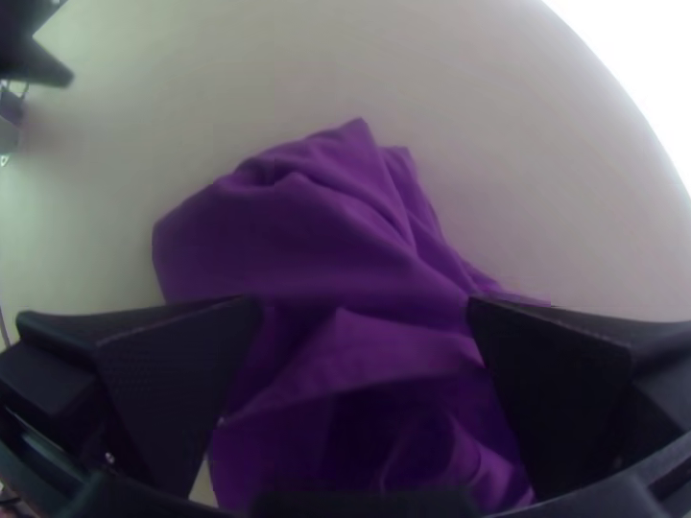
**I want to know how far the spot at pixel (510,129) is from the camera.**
0.226 meters

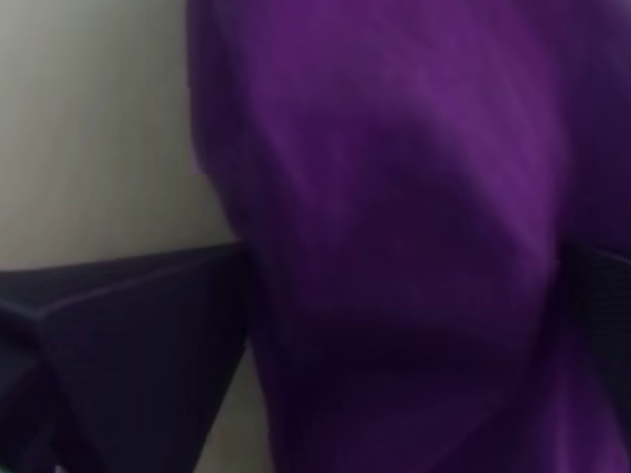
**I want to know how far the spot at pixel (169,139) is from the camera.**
0.103 meters

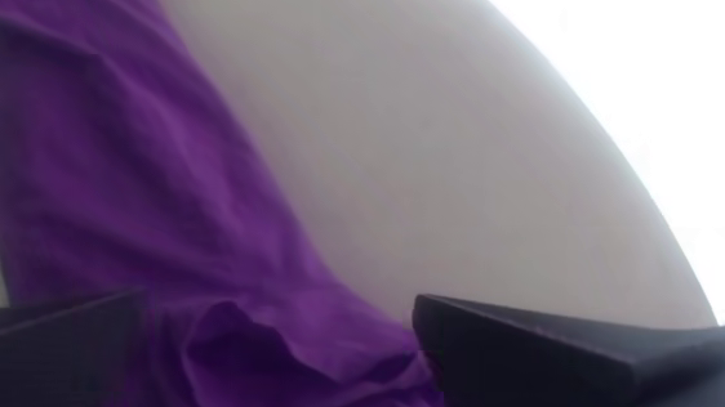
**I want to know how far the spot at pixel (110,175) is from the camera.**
0.227 meters

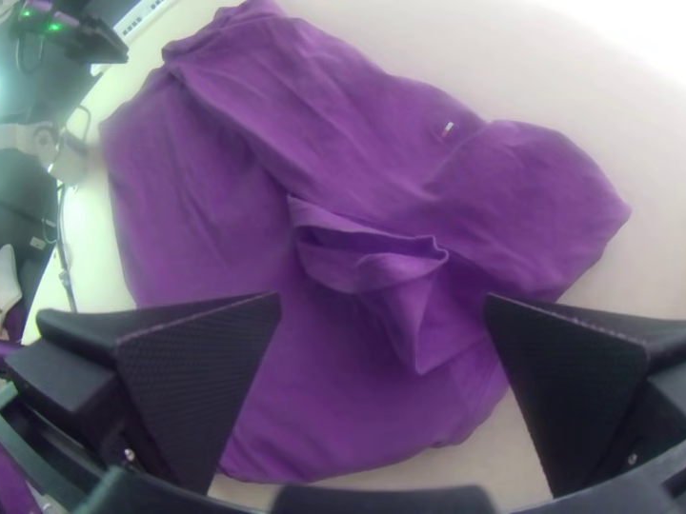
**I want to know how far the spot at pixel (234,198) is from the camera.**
0.262 meters

